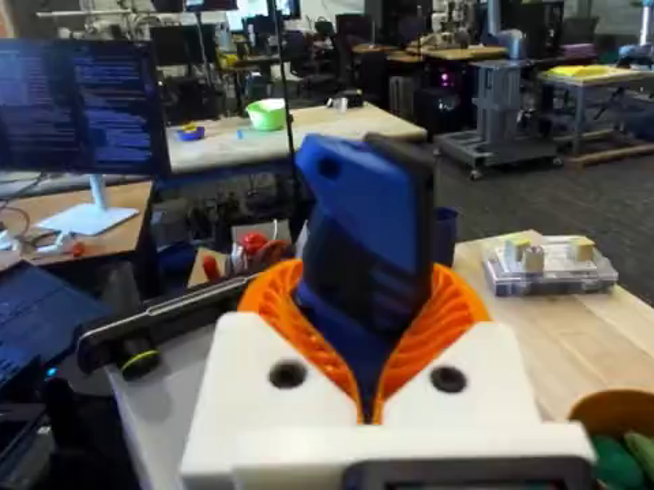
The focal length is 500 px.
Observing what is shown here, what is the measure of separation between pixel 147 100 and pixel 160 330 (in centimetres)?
109.4

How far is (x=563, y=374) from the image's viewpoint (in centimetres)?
63.5

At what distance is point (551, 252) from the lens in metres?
0.885

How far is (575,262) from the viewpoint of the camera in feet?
2.788

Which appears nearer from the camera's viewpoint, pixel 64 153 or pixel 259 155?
pixel 64 153

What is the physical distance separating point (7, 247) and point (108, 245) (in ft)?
0.781

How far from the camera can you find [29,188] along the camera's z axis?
1666 mm

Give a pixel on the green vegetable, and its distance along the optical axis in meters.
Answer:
(653, 456), 0.472 meters

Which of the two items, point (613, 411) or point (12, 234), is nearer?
point (613, 411)

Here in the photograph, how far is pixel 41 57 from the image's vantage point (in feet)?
4.147

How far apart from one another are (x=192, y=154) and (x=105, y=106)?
596mm

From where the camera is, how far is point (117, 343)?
11.98 inches

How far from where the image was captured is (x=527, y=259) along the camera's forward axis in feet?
2.744

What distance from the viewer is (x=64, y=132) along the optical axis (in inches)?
52.27

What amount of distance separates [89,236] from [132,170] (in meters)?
0.207

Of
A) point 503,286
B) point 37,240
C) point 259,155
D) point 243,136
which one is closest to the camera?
point 503,286

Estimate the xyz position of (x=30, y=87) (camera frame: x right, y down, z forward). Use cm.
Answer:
(-74.9, -40.0, 129.3)

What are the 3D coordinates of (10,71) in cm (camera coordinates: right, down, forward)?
(-79.3, -43.7, 128.3)
